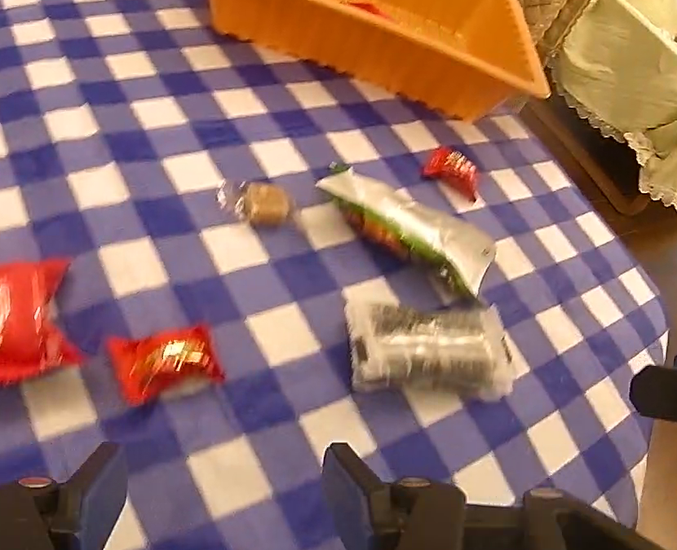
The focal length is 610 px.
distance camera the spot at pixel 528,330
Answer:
35.2 centimeters
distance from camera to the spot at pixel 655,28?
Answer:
167.8 centimeters
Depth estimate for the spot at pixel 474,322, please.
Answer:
31.2 centimeters
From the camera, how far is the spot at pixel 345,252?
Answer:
33.6 centimeters
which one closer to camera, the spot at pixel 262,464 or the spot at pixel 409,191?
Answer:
the spot at pixel 262,464
